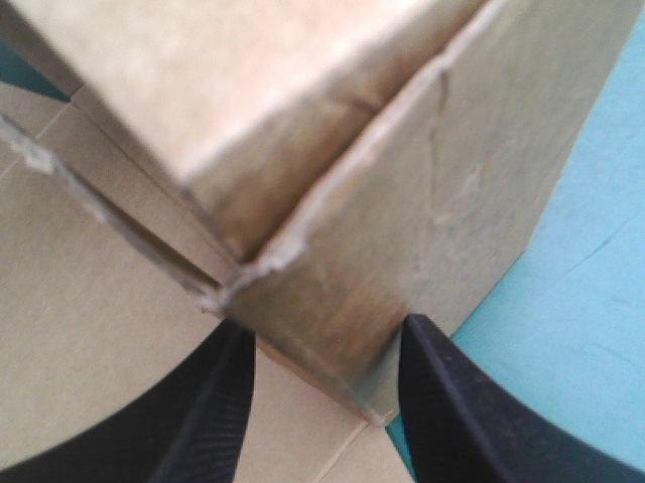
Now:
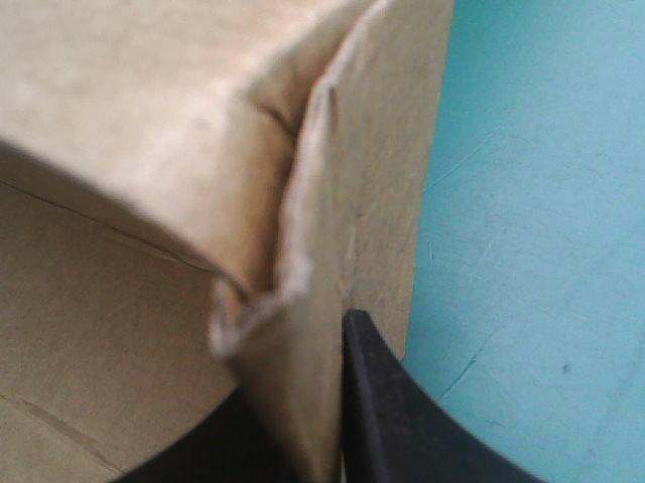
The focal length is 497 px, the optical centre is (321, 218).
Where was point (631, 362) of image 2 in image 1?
out of view
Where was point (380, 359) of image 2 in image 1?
on the gripper
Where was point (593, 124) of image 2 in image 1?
out of view
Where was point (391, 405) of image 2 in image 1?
on the gripper
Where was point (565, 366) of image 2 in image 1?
out of view
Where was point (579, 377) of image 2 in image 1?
out of view
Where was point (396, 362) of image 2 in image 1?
on the gripper
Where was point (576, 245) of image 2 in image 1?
out of view
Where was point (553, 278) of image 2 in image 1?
out of view
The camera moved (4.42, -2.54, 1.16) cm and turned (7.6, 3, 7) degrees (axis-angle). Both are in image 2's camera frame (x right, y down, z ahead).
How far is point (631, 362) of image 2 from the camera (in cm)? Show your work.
Same point in image 1: out of view, so can't triangulate
Estimated depth ~ 19.7 cm
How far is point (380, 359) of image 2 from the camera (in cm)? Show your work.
Same point in image 1: it moves with the camera, so can't triangulate
Estimated depth ~ 9.5 cm
